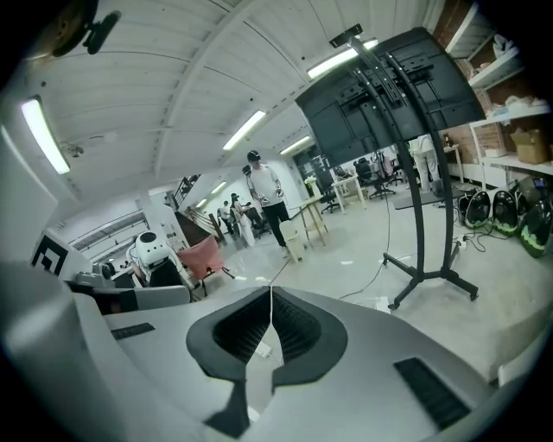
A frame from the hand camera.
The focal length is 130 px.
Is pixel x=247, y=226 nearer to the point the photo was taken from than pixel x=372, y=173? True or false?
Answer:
false
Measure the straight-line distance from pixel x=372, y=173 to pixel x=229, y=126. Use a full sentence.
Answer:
The distance separating pixel x=372, y=173 and pixel x=229, y=126 is roughly 3.54 m.
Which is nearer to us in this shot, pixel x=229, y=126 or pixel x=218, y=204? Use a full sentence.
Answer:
Weighing pixel x=229, y=126 against pixel x=218, y=204 for camera distance, the nearer is pixel x=229, y=126.
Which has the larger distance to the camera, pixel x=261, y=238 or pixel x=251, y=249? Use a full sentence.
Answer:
Between pixel x=261, y=238 and pixel x=251, y=249, the object deeper in the scene is pixel x=261, y=238.
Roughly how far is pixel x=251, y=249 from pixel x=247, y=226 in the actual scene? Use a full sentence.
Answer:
Measured point to point, pixel x=251, y=249 and pixel x=247, y=226 are 0.73 m apart.
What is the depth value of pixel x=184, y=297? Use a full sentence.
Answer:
The image puts pixel x=184, y=297 at a depth of 0.11 m.
